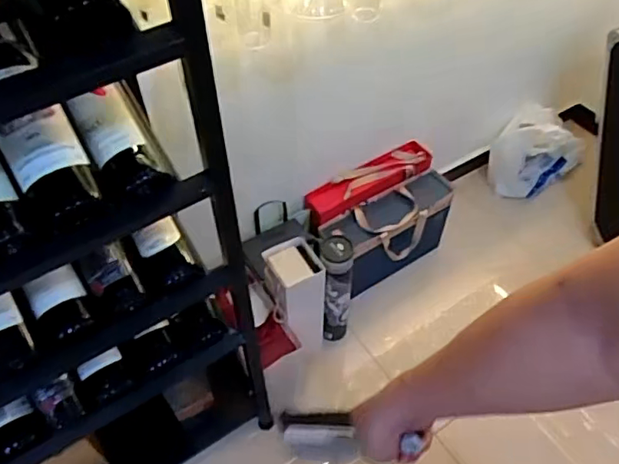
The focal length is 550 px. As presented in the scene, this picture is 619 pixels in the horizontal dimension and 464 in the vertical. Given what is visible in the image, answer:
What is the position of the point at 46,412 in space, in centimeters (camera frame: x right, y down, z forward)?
(-41.2, 28.3, 86.7)

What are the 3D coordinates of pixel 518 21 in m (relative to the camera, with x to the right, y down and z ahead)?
(0.568, -0.573, 1.504)

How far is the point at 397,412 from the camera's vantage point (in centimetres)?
53.0

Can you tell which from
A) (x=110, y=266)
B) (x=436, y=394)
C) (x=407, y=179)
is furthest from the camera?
(x=407, y=179)

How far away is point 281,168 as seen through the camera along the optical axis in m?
1.615

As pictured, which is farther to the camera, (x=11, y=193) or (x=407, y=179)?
(x=407, y=179)

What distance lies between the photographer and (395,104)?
158.5 centimetres

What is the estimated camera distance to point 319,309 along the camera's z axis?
1.352m

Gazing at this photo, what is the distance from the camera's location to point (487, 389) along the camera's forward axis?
45.0cm

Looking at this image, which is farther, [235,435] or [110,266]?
[235,435]

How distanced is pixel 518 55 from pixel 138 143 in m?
1.395

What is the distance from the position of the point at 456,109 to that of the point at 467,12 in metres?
0.455

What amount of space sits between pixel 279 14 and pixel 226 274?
1.607 ft

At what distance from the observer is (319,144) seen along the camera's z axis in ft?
5.230

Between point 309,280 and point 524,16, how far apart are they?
3.116 feet

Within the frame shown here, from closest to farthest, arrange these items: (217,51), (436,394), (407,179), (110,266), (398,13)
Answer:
(436,394) → (110,266) → (217,51) → (398,13) → (407,179)

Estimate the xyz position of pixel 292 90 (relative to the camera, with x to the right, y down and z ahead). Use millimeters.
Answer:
(-40, -340, 1328)

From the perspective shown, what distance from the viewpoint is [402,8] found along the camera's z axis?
1.192 meters

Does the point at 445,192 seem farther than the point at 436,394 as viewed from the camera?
Yes

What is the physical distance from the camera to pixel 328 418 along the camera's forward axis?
1.412 metres

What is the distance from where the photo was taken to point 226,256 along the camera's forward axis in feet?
2.701

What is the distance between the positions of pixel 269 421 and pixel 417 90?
99.4cm
